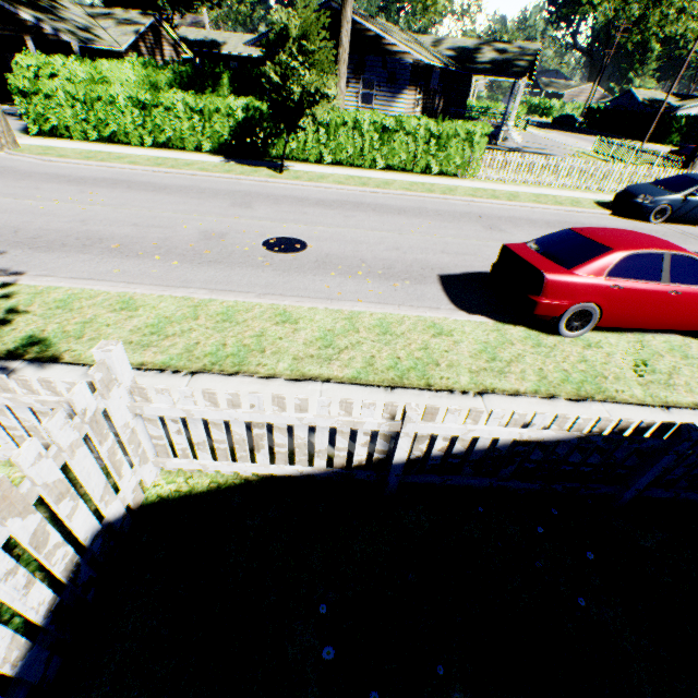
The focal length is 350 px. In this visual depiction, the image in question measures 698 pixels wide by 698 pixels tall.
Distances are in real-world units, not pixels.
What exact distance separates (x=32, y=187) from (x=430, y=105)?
82.5 feet

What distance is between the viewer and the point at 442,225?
11.1 meters

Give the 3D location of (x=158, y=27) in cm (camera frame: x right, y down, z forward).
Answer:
(-1496, -2525, 2744)

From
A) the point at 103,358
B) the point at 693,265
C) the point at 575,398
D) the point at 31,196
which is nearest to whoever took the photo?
the point at 103,358

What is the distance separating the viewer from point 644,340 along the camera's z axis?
6445 millimetres

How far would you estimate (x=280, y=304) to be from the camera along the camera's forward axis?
6348 millimetres

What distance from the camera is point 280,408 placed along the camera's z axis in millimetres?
3053

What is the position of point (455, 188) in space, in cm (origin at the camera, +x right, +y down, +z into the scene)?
(453, -685, 1485)

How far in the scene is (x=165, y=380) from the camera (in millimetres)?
4641

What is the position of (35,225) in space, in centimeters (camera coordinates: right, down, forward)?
(-755, -298, 841)

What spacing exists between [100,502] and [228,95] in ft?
109

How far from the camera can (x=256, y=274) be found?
7430 millimetres

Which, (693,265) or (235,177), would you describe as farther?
(235,177)

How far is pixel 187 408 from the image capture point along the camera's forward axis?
3.02m

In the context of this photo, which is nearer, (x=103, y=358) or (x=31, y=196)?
(x=103, y=358)

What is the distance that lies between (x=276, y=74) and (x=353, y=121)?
4.53 meters

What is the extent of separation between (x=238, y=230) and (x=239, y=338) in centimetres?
496

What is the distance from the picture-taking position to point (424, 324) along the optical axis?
624 cm

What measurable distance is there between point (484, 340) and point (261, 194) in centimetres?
958

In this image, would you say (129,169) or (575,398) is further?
(129,169)

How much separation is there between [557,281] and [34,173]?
15870mm

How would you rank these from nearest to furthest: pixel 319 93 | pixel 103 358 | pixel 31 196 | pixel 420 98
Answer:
pixel 103 358 < pixel 31 196 < pixel 319 93 < pixel 420 98

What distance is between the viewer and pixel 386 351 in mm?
5523
